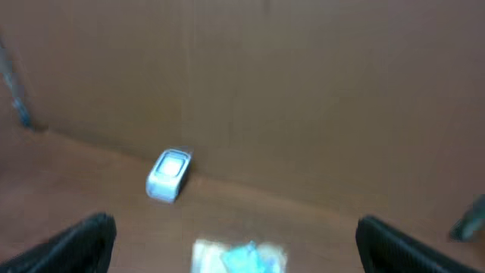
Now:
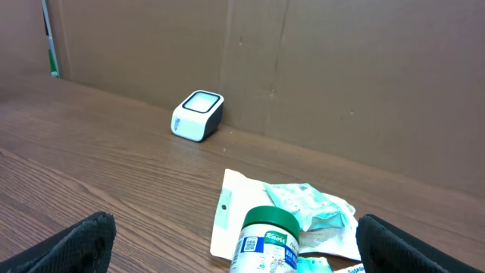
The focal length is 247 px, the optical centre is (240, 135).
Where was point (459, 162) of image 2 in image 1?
[368, 202]
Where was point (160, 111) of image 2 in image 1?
[135, 164]
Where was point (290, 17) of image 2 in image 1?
[238, 98]
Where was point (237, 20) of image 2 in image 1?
[194, 96]
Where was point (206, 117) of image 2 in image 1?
[176, 181]
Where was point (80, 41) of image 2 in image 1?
[48, 95]
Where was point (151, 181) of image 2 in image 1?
[139, 256]
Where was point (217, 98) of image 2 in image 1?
[184, 158]
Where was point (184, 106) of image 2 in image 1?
[157, 171]
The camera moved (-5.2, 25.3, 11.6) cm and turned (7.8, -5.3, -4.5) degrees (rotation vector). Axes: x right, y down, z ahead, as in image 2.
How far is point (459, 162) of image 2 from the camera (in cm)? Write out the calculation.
Match in image 1: (368, 202)
Lens distortion: small
Without the rotation = (368, 202) rotated by (-7.8, 5.3, 4.5) degrees = (399, 257)
Parallax in y = 257 - 162 = 95 px
Pixels from centre = 257 - 135 = 122 px
Depth = (focal length * move down - pixels from centre * move ahead) / parallax = (247 * 25.3 - 122 * 11.6) / 95 = (6249.1 - 1415.2) / 95 = 4833.9 / 95 = 50.9 cm
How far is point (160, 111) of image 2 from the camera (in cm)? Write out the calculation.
Match in image 1: (135, 164)
Lens distortion: small
Without the rotation = (135, 164) rotated by (-7.8, 5.3, 4.5) degrees = (156, 190)
Parallax in y = 190 - 111 = 79 px
Pixels from centre = 190 - 135 = 55 px
Depth = (focal length * move down - pixels from centre * move ahead) / parallax = (247 * 25.3 - 55 * 11.6) / 79 = (6249.1 - 638) / 79 = 5611.1 / 79 = 71.0 cm
